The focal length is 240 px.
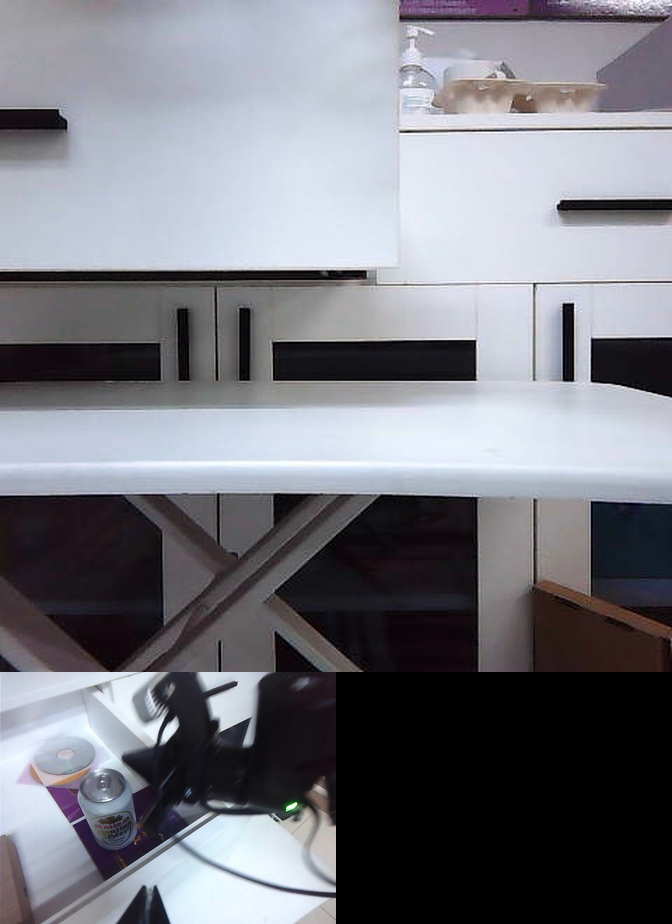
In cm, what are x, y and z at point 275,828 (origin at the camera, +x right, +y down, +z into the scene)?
(26.6, 7.8, 62.0)

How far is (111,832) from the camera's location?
33.4cm

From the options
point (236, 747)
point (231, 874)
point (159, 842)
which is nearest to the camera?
point (236, 747)

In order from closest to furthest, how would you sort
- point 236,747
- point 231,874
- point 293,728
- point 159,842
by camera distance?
point 293,728 < point 236,747 < point 159,842 < point 231,874

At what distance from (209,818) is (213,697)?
1.524 ft

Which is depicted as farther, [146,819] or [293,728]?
[146,819]

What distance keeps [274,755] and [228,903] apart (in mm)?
412

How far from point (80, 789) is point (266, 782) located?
0.21 m

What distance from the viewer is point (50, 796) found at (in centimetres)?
45.4

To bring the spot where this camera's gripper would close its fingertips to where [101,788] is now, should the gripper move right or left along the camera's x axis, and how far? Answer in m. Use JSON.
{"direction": "left", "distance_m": 0.076}

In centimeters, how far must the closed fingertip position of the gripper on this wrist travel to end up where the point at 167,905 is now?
43.6

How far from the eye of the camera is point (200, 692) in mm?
204

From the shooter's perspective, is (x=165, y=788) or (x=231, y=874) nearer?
(x=165, y=788)

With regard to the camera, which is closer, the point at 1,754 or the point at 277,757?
the point at 277,757

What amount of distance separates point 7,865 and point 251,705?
79.8 cm

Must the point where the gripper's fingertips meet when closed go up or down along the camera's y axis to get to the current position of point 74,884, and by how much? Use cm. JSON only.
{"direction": "down", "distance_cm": 9.1}

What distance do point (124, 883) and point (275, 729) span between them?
209 millimetres

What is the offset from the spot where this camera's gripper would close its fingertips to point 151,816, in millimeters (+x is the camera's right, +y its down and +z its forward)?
(-9, -21, 122)

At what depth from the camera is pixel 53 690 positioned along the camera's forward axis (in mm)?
397

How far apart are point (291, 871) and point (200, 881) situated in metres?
0.21

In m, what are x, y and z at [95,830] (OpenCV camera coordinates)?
(-0.108, 0.045, 0.335)

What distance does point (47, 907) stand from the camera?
33.1 cm

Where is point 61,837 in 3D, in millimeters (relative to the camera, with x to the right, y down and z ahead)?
(-186, 65, 402)

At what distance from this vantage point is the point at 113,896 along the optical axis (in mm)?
255

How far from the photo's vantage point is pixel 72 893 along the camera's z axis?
1.145 ft

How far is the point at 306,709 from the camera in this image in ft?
0.47

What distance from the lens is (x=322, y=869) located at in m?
0.55
